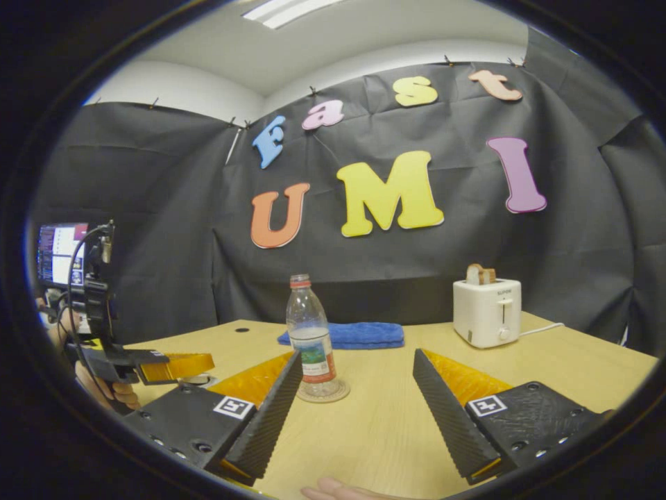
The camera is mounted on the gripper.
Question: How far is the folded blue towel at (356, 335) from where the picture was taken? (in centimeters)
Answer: 56.6 centimeters

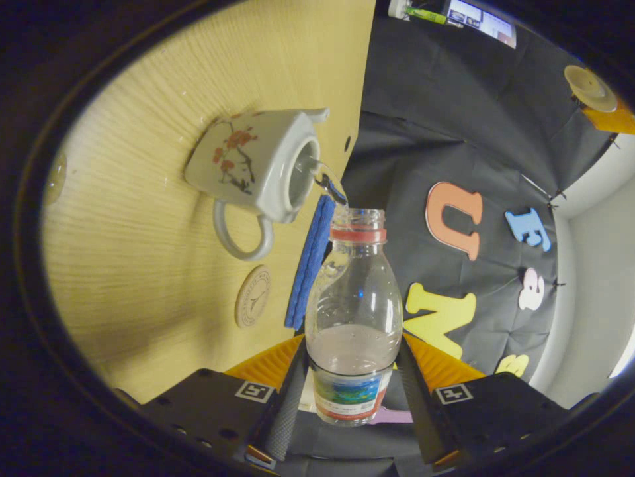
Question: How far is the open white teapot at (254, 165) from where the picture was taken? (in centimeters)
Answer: 7.1 centimeters

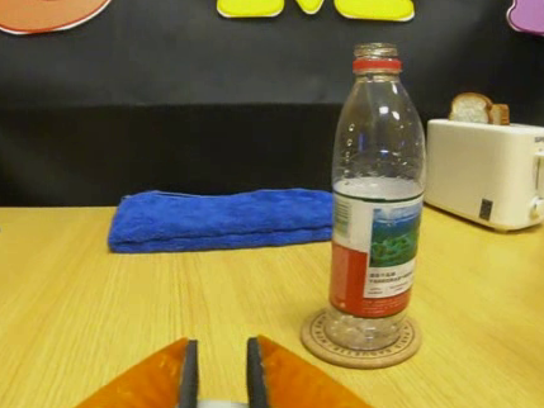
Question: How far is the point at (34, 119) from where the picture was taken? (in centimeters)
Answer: 54.8 centimeters

